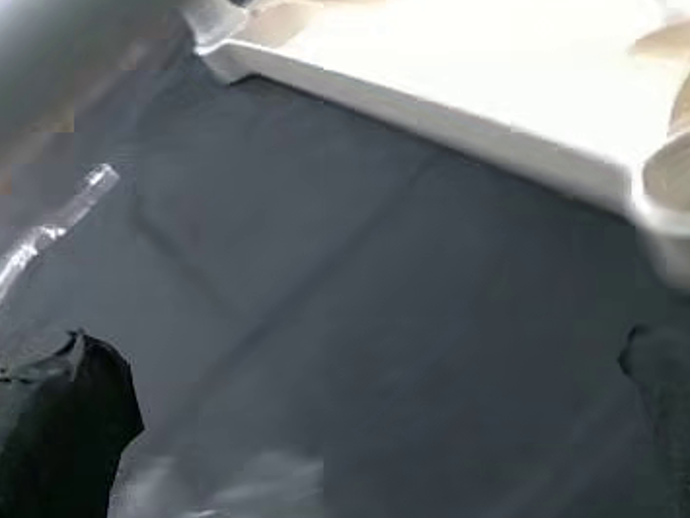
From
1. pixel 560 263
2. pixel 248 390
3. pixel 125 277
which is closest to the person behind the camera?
pixel 560 263

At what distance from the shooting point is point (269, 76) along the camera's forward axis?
0.636 meters

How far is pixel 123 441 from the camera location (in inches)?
3.96

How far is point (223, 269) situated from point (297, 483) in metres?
0.192

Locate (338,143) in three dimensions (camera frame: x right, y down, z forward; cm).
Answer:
(-0.4, -7.3, 51.3)

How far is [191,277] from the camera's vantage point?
1.685 feet

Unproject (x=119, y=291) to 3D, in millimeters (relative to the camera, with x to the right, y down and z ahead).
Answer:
(-159, 23, 563)

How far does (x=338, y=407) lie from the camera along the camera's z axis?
0.353 meters

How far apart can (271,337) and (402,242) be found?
0.085m

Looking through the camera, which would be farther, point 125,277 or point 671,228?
point 125,277

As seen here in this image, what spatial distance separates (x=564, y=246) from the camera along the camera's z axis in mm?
331

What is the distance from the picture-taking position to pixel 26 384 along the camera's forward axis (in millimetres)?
81

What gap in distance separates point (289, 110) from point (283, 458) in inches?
12.33

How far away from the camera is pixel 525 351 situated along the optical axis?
30.8 centimetres

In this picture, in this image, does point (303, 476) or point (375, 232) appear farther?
point (375, 232)

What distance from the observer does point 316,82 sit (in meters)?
0.553

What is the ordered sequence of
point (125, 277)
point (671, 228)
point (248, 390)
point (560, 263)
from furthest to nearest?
point (125, 277) → point (248, 390) → point (560, 263) → point (671, 228)

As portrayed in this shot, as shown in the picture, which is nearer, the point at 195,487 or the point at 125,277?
the point at 195,487

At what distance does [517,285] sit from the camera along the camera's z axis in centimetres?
33.4

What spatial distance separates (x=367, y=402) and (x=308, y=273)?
0.371ft

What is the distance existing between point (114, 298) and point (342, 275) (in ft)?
0.714

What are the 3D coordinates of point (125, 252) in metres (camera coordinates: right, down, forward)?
(-0.165, -0.005, 0.601)

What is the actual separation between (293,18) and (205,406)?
0.360 m
